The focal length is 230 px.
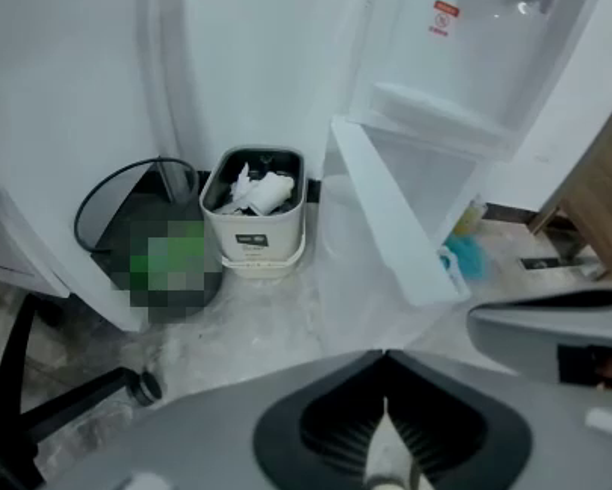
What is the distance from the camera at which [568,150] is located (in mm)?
432

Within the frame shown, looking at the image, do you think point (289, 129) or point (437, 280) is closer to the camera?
point (437, 280)

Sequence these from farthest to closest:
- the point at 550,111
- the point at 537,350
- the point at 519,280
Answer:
the point at 519,280
the point at 550,111
the point at 537,350

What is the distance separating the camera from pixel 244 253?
491 mm

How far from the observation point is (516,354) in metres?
0.07

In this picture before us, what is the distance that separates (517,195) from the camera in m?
0.64

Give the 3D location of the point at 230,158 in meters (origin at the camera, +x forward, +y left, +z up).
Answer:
(0.559, 0.193, 0.210)

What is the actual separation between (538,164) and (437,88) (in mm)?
708

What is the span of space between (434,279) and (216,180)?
0.50 metres

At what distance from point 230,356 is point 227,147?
53.6 centimetres

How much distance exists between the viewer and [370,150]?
0.24 meters

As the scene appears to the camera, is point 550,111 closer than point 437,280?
No

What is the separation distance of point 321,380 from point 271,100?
609 mm

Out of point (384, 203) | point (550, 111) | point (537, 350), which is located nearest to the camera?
point (537, 350)

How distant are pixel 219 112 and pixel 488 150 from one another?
625mm

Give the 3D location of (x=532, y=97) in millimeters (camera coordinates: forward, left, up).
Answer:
(187, -315, 225)

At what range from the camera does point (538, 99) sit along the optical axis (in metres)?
0.18

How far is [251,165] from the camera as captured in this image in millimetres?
602

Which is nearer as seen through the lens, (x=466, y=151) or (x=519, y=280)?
(x=466, y=151)

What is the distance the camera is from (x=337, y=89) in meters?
0.48

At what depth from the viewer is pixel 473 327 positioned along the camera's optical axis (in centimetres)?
9.1

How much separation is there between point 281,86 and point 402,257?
53.8 centimetres

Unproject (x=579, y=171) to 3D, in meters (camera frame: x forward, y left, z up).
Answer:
(0.445, -1.022, 0.292)
